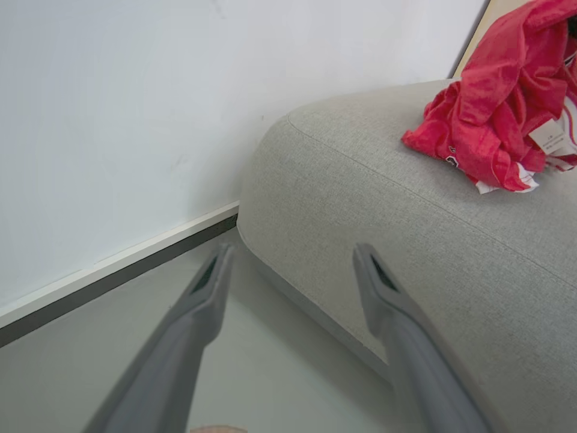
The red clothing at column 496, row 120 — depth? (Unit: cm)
31.2 cm
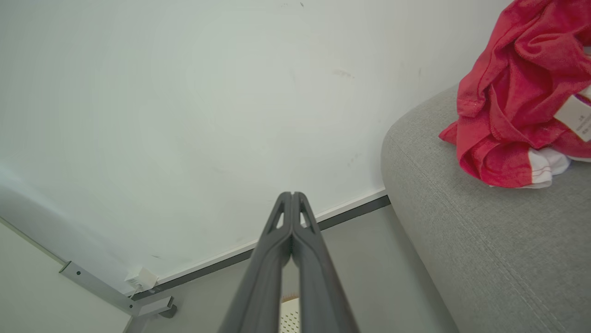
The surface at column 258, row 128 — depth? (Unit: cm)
60.6 cm
